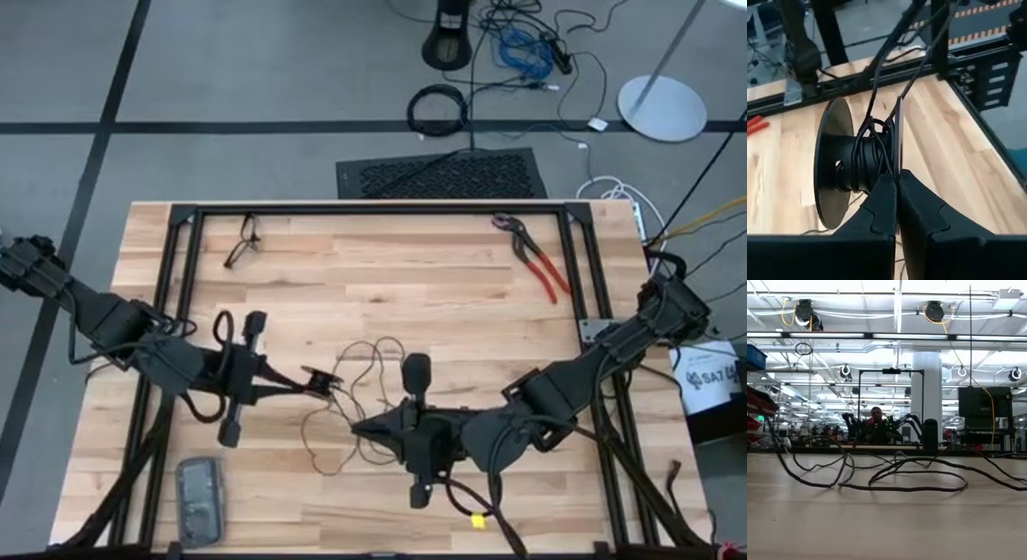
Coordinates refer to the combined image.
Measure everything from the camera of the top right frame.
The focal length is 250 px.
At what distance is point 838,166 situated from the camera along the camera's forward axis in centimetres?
14.2

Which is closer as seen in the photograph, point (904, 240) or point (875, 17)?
point (904, 240)

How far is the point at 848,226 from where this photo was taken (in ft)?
0.200

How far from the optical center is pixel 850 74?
78.2 centimetres

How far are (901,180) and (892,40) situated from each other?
0.596m

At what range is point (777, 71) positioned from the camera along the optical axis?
2.341 metres

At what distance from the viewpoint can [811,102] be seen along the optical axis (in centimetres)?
70.0

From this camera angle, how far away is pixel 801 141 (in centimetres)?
60.9

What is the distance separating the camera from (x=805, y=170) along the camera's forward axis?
0.541 meters

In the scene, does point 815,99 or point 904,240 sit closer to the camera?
point 904,240

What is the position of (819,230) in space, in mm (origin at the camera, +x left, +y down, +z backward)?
(121, 162, -442)

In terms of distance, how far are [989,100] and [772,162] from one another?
664 millimetres

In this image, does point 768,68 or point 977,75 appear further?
point 768,68

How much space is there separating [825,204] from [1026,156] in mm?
571

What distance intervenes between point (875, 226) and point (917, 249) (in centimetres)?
2.0

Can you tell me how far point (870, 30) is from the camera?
2826 mm

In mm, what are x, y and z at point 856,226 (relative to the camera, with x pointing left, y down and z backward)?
(7, 21, -60)

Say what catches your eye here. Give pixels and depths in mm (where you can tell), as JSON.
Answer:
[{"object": "thin plate", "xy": [899, 132]}, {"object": "black disc", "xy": [830, 166], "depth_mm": 139}]
